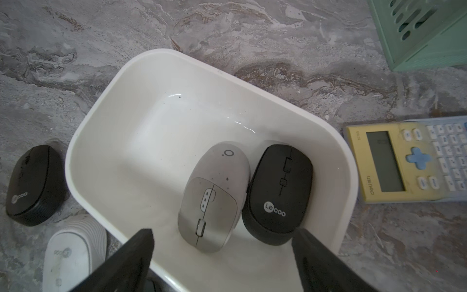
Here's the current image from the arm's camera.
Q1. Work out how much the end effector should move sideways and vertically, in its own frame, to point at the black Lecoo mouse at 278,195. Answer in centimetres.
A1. right by 5.3 cm, down by 2.7 cm

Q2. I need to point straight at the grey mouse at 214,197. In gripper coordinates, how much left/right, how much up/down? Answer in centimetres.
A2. left by 1.0 cm, down by 2.8 cm

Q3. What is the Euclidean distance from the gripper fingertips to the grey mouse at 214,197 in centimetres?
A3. 6.6 cm

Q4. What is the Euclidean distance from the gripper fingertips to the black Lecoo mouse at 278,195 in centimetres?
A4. 8.5 cm

